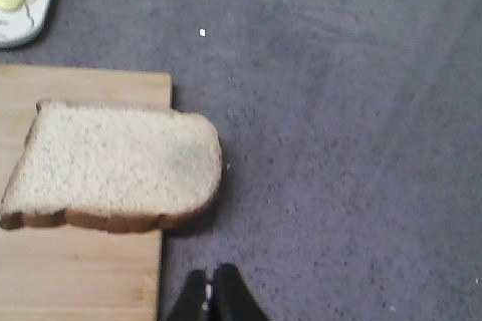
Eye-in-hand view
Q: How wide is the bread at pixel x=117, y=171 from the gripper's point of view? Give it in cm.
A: 13.7 centimetres
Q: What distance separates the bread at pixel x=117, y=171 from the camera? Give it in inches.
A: 13.1 inches
